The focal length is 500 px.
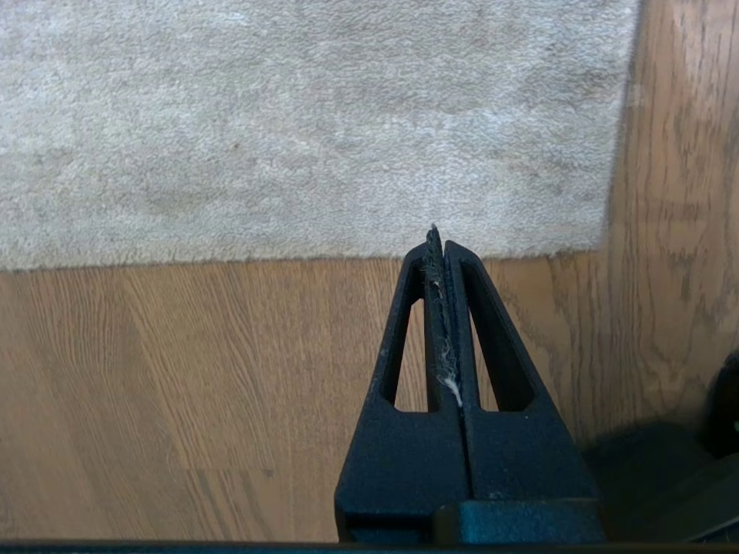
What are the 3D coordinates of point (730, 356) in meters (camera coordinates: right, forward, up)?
(0.382, 0.503, -0.084)

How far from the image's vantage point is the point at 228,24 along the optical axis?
419 millimetres

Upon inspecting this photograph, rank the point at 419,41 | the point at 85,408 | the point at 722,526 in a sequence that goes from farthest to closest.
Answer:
the point at 85,408
the point at 419,41
the point at 722,526

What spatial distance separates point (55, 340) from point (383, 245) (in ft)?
1.303

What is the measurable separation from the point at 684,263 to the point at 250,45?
1.467 ft

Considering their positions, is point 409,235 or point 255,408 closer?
point 409,235

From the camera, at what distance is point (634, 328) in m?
0.501

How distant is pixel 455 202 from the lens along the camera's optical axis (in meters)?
0.447

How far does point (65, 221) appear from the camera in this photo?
51.0cm

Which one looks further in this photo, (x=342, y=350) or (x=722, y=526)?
(x=342, y=350)

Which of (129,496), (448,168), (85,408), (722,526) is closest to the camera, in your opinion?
(722,526)

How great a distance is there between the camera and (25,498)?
689 mm

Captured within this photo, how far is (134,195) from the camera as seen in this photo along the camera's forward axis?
1.605ft

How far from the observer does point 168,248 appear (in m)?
0.508

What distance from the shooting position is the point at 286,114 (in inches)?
17.46

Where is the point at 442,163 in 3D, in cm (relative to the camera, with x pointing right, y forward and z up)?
(6.5, 43.9, 10.0)

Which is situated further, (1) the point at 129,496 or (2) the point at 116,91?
(1) the point at 129,496

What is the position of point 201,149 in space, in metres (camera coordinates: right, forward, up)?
(-0.152, 0.464, 0.116)

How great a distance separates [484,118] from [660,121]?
0.512 feet

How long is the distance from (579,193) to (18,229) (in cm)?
54.8

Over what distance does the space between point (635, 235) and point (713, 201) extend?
7.3 cm

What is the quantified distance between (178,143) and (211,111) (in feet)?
0.145

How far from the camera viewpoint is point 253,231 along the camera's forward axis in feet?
1.607
